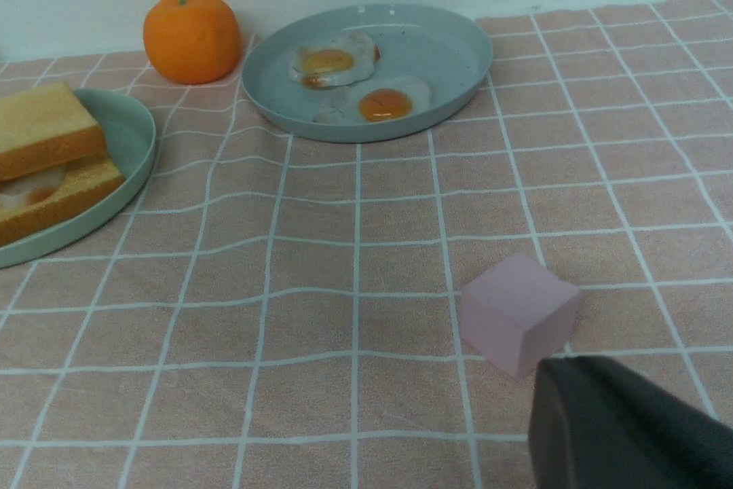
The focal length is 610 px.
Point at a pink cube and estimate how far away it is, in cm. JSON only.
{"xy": [519, 309], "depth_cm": 25.1}
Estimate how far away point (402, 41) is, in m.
0.51
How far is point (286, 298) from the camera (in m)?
0.32
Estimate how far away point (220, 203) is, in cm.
38.2
